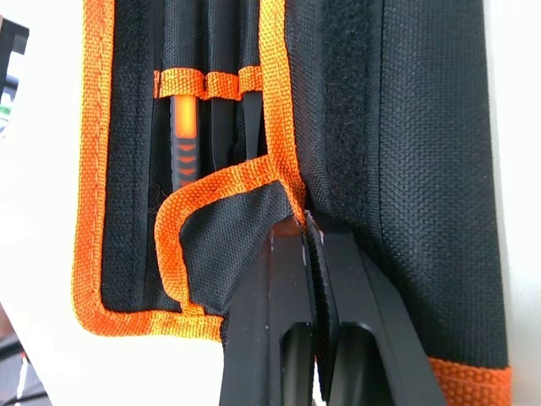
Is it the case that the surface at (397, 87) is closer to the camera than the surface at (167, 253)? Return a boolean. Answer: True
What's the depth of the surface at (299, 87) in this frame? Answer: About 0.096 m.
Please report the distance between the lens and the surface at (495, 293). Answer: About 0.069 m.
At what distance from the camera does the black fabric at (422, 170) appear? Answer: About 0.073 m.
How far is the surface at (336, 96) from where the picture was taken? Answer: About 0.086 m.
